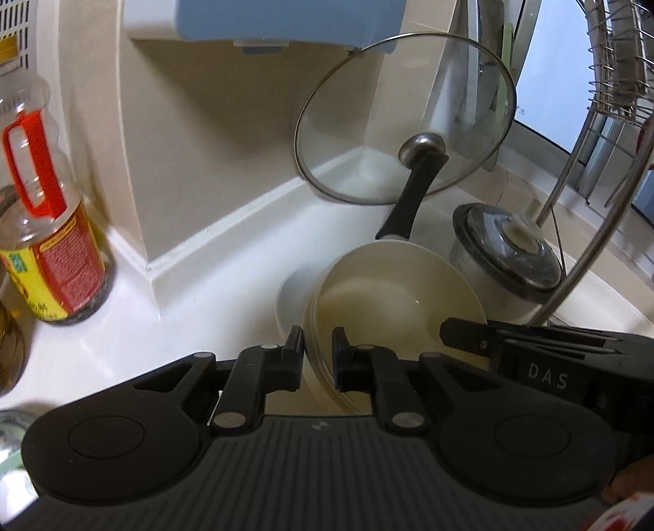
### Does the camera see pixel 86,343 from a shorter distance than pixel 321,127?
yes

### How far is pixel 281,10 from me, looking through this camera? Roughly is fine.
14cm

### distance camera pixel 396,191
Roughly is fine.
55cm

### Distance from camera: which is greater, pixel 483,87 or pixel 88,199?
pixel 483,87

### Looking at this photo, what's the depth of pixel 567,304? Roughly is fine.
43cm

